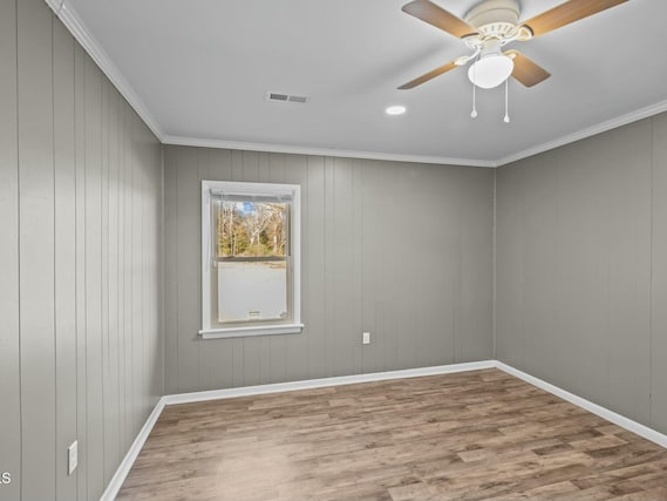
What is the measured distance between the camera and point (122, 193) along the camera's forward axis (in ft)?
7.80

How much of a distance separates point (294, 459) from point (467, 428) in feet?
4.57

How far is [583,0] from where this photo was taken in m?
1.26

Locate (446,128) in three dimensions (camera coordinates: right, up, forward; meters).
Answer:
(1.00, 1.08, 3.17)

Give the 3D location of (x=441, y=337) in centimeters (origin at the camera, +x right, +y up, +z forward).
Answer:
(127, -102, 422)

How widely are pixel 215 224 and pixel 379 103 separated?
2001mm

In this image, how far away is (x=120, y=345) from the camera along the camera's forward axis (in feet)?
7.65

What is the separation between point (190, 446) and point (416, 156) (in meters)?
3.50

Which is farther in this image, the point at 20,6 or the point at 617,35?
the point at 617,35

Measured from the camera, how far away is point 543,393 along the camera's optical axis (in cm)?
354

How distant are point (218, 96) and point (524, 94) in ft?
6.96

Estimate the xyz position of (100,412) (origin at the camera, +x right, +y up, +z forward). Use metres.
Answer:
(-1.26, -0.87, 2.02)

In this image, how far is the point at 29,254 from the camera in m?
1.38

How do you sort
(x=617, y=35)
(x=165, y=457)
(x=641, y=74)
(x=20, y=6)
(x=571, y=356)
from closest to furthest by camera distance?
(x=20, y=6), (x=617, y=35), (x=641, y=74), (x=165, y=457), (x=571, y=356)

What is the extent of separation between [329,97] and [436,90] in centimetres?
73

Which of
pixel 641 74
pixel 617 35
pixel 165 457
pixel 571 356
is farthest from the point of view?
pixel 571 356

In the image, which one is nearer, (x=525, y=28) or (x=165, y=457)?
(x=525, y=28)

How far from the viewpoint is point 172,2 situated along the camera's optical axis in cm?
159

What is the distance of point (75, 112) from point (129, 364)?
5.34 feet

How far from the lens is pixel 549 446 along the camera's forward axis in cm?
260

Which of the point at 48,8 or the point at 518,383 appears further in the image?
the point at 518,383

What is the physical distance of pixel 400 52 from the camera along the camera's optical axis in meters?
1.94

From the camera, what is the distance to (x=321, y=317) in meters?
3.89
